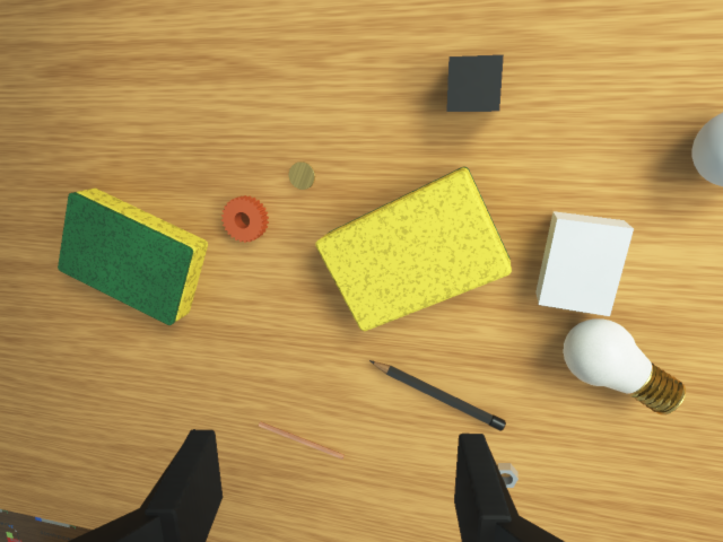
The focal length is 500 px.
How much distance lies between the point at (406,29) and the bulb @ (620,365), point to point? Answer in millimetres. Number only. 245
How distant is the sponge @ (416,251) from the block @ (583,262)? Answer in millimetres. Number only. 103
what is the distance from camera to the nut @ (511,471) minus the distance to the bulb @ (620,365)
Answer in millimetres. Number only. 79
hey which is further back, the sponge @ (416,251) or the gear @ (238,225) gear
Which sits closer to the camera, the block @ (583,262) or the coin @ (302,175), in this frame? block
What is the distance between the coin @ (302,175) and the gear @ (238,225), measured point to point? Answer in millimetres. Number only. 63
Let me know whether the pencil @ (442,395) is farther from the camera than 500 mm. Nope
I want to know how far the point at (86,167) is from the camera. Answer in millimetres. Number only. 400
